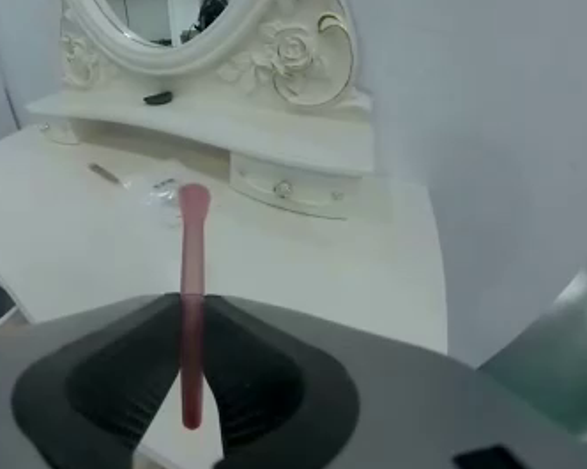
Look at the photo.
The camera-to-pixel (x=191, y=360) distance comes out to 11 centimetres.
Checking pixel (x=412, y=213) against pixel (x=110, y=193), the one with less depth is pixel (x=110, y=193).
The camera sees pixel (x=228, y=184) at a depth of 40 centimetres.
